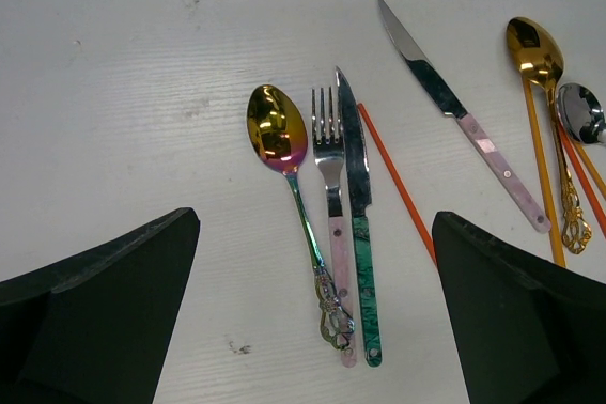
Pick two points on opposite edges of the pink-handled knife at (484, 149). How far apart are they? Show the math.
Physical size ≈ 22.2 cm
Edges: (381, 15), (548, 231)
Apparent size = √((548 − 381)² + (231 − 15)²) = 273 px
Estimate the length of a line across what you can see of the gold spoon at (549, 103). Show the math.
Physical size ≈ 19.1 cm
Edges: (526, 18), (587, 240)
Apparent size = √((587 − 526)² + (240 − 18)²) = 230 px
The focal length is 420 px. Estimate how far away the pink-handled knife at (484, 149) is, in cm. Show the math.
Distance = focal length × physical size ÷ apparent size = 420 × 22.2 ÷ 273 = 34.2 cm
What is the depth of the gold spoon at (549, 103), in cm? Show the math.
Distance = focal length × physical size ÷ apparent size = 420 × 19.1 ÷ 230 = 34.9 cm
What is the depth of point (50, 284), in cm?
8.0
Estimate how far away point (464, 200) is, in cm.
33.7
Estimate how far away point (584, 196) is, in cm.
34.6
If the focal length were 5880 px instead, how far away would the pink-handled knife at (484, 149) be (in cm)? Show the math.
Distance = focal length × physical size ÷ apparent size = 5880 × 22.2 ÷ 273 = 478.2 cm
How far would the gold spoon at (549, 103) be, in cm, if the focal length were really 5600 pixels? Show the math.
Distance = focal length × physical size ÷ apparent size = 5600 × 19.1 ÷ 230 = 465.0 cm
